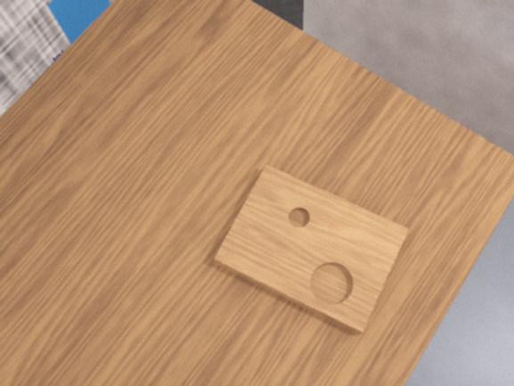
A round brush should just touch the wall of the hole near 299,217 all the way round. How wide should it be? 0.016 m
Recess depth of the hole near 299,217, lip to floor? 0.007 m
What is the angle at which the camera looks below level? 68°
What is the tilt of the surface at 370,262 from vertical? 90°
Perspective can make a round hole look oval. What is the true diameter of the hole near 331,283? 0.030 m
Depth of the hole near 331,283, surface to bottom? 0.007 m
